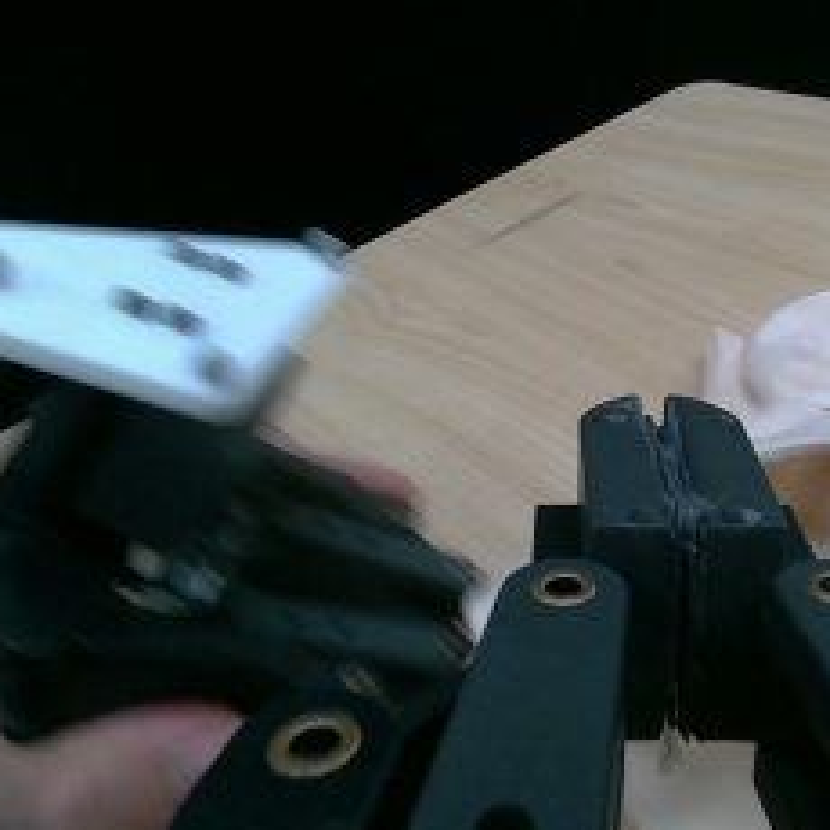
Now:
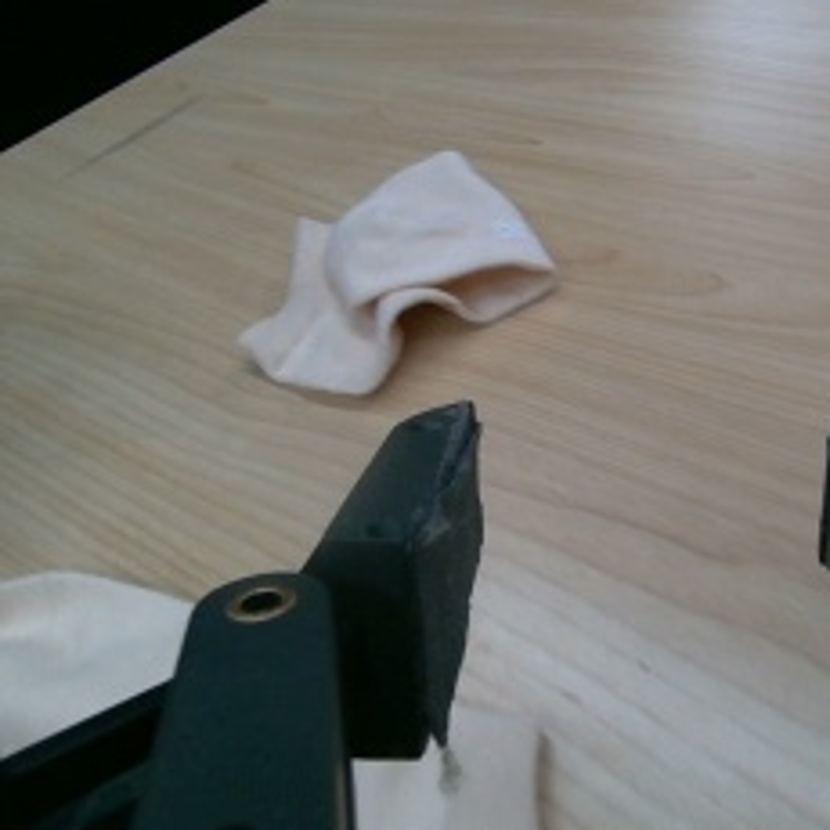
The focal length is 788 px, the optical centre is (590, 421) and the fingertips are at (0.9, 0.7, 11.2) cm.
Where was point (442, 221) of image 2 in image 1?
out of view
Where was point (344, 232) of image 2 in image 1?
[766, 349]
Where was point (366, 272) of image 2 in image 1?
[793, 389]
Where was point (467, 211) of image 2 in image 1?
out of view
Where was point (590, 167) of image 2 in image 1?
out of view
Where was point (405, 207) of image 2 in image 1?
[818, 334]
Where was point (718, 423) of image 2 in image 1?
out of view
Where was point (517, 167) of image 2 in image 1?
out of view
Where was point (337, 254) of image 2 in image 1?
[760, 367]
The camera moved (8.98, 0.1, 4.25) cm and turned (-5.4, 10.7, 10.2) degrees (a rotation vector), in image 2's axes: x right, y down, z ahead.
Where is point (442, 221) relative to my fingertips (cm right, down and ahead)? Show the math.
In image 1: out of view, so can't triangulate
Estimated depth: about 27.4 cm
Right of the camera = (x - centre x) * depth / focal length = (442 - 590) * 27.4 / 788 = -5.1 cm
Down from the camera = (y - centre y) * depth / focal length = (221 - 421) * 27.4 / 788 = -7.0 cm
Offset = (right, down, depth) - fingertips = (-5.1, -7.0, 27.4) - (0.9, 0.7, 11.2) = (-6.0, -7.7, 16.2) cm
If I closed now, would that point be between the fingertips? no
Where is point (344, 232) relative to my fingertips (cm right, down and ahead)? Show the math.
In image 1: (766, 349)
Lens distortion: small
Corrected for the turn = (766, 349) rotated by (5.4, -10.7, -10.2) degrees = (596, 259)
Shift in x = 596 - 344 = 252 px
Pixels from centre = 596 - 590 = 6 px
Depth = (focal length * move right - pixels from centre * move ahead) / shift = (788 * 8.98 - 6 * 4.25) / 252 = (7076.24 - 25.5) / 252 = 7050.74 / 252 = 28.0 cm
Right of the camera = (x - centre x) * depth / focal length = (344 - 590) * 28.0 / 788 = -8.7 cm
Down from the camera = (y - centre y) * depth / focal length = (232 - 421) * 28.0 / 788 = -6.7 cm
Offset = (right, down, depth) - fingertips = (-8.7, -6.7, 28.0) - (0.9, 0.7, 11.2) = (-9.6, -7.4, 16.8) cm
If I closed now, would that point be between the fingertips? no
